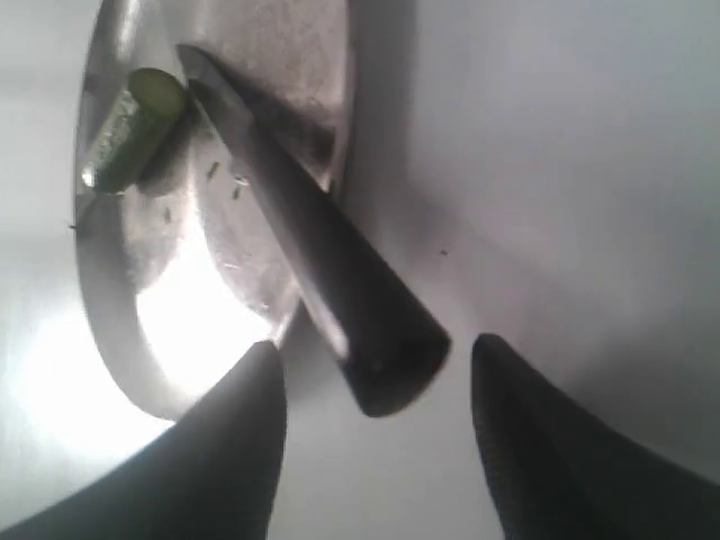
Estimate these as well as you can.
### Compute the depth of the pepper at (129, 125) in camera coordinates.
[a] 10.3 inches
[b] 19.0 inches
[a] 10.3 inches

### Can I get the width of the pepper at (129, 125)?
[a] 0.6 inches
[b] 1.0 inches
[b] 1.0 inches

